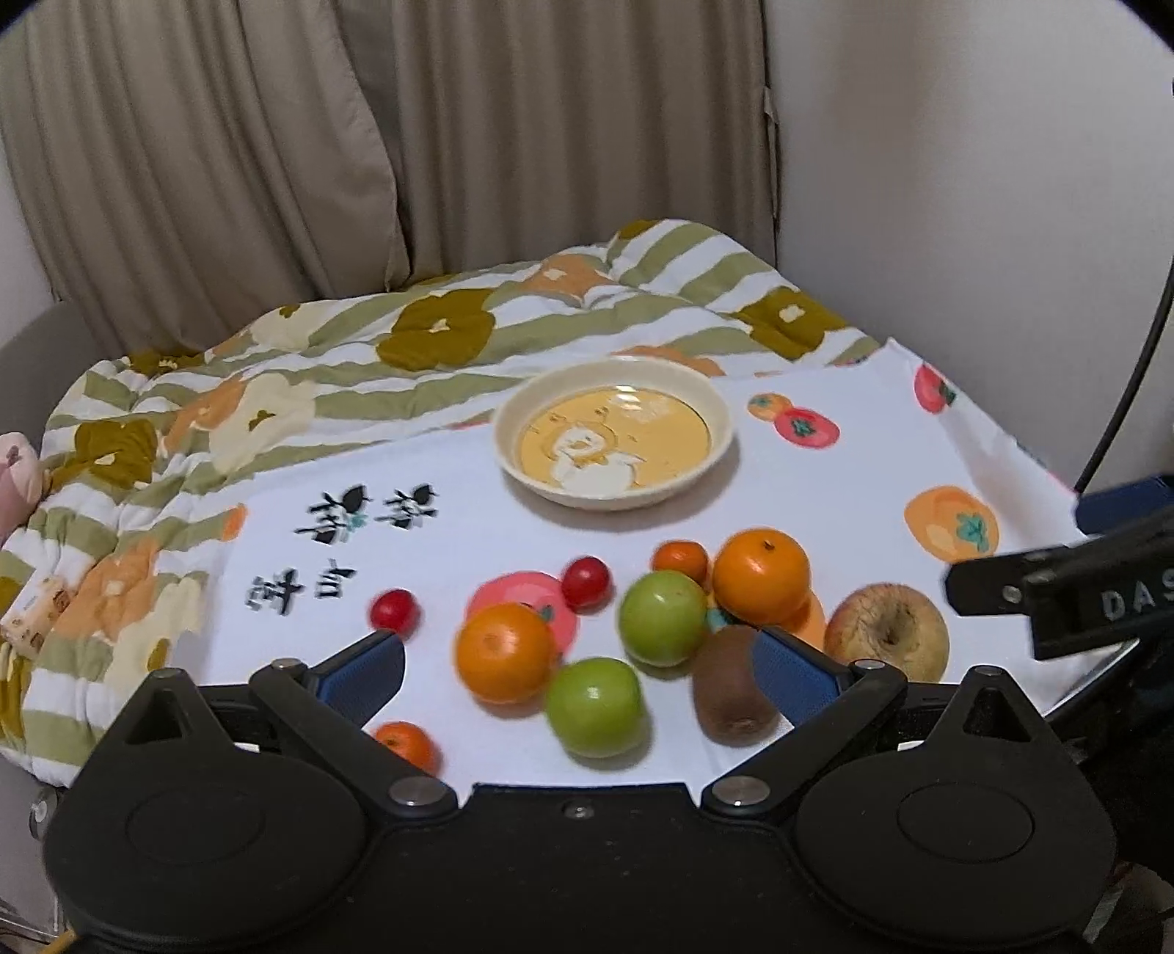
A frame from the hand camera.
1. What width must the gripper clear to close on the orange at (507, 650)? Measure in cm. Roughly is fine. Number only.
6
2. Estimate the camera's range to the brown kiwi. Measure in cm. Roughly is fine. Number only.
25
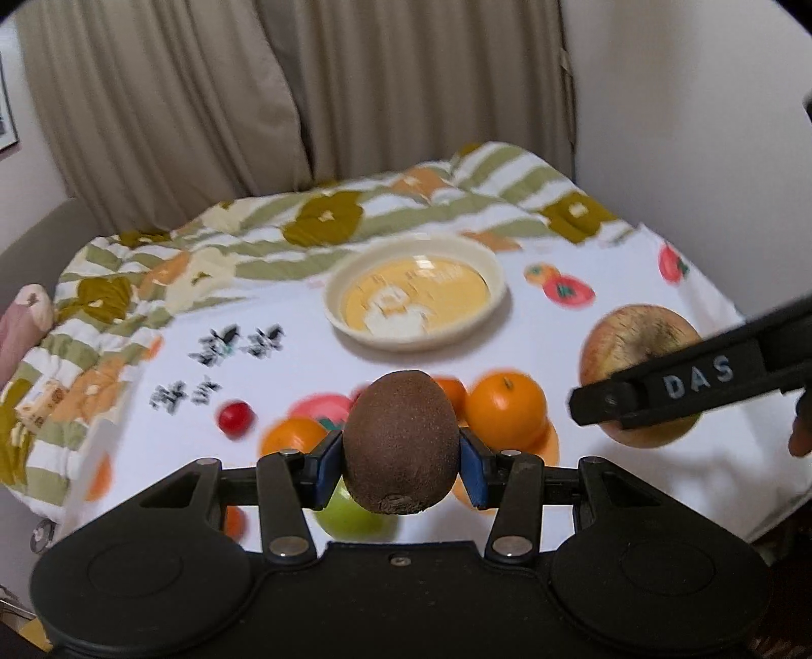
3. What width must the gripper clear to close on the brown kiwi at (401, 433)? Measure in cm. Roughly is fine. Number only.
4
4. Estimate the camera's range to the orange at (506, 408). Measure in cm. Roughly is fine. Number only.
25
